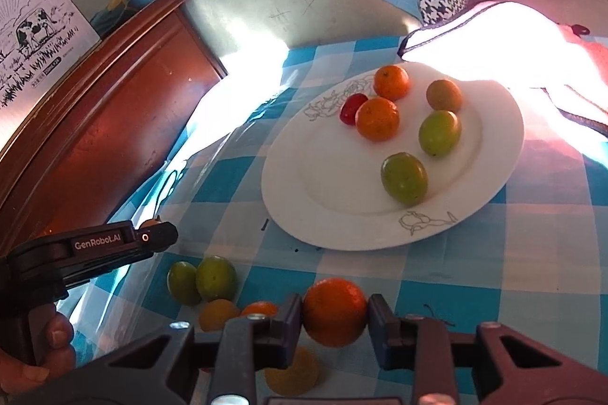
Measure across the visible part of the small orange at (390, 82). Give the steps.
Actual span ≈ 3.1 cm
Opposite edges: (373, 82), (410, 82)
Span in pixels = 410 - 373 = 37 px
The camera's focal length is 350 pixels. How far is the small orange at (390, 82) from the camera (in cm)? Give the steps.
Depth = focal length · actual span / span in pixels = 350 · 3.1 / 37 = 29.3 cm
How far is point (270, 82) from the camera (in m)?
0.43
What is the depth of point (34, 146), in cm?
26.4
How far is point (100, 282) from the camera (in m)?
0.33
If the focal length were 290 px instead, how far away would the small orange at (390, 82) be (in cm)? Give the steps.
Depth = focal length · actual span / span in pixels = 290 · 3.1 / 37 = 24.3 cm
